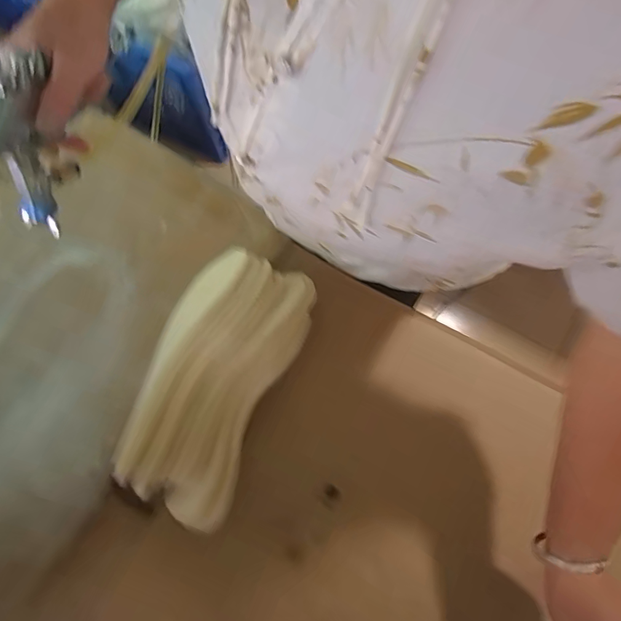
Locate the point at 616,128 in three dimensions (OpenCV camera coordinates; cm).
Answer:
(12.3, -7.3, 16.7)

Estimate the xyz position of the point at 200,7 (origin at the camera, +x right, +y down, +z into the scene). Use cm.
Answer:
(-6.4, -17.7, 24.3)

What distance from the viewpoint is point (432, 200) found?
236mm

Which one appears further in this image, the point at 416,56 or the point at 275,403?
the point at 275,403

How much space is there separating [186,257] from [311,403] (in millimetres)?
262

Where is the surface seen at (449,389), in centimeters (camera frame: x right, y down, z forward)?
(15.9, 9.1, 47.8)

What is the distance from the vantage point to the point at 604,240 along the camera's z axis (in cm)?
20.9

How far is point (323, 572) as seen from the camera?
465 millimetres

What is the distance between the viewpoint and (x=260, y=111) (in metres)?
0.264

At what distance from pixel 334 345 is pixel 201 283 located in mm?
192

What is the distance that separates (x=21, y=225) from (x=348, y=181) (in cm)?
51.9

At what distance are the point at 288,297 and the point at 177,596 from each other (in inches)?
14.27

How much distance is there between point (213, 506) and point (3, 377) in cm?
30.8

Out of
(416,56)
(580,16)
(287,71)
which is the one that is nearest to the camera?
(580,16)

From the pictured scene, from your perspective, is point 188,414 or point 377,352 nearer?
point 188,414

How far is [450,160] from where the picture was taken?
0.694ft

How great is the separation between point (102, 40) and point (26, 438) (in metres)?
0.442

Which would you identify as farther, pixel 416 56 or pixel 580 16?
pixel 416 56

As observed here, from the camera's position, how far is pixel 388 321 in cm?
53.1

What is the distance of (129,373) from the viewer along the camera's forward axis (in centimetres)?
52.5

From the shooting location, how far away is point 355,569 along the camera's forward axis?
1.498 ft

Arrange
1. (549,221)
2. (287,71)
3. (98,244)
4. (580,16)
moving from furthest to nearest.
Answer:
(98,244), (287,71), (549,221), (580,16)

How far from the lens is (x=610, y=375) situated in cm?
33.8
